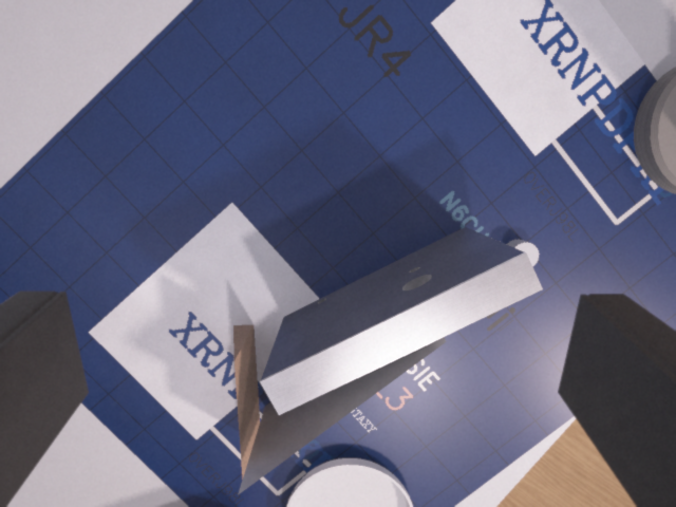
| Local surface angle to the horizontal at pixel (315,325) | 90° |
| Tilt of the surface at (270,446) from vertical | 0° |
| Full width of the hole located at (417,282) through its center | 1.8 centimeters |
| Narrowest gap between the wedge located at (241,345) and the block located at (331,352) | 2.2 centimeters |
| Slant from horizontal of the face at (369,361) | 0° |
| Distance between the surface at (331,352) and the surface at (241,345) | 8.8 centimeters |
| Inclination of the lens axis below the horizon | 80° |
